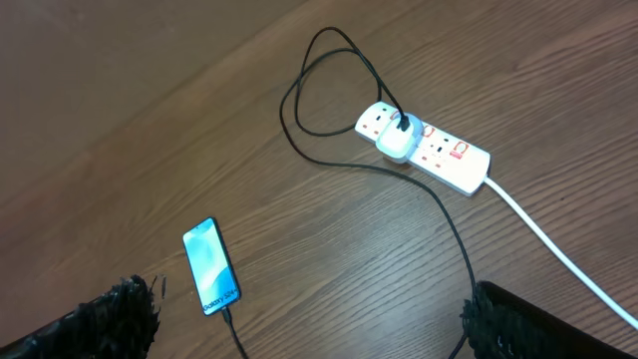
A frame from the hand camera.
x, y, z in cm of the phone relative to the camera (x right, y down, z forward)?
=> [-18.4, 15.8, 56.8]
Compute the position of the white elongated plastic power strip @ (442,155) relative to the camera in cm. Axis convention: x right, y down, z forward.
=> [18.4, -3.4, 47.1]
